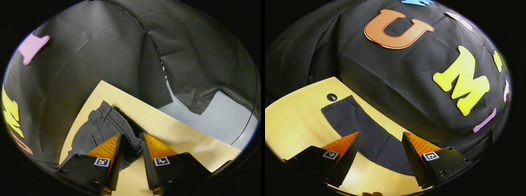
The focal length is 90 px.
nearer of the black booth cloth at [401, 81] and the point at [324, 126]: The point at [324, 126].
the point at [366, 35] depth estimate: 12.1 in.
the point at [415, 155] range from camera: 2.9 in.
the point at [329, 56] depth value: 15.3 in.
far object the point at [391, 61] vs the point at [331, 147]: The point at [391, 61].
the point at [407, 101] camera range: 16.9 in.
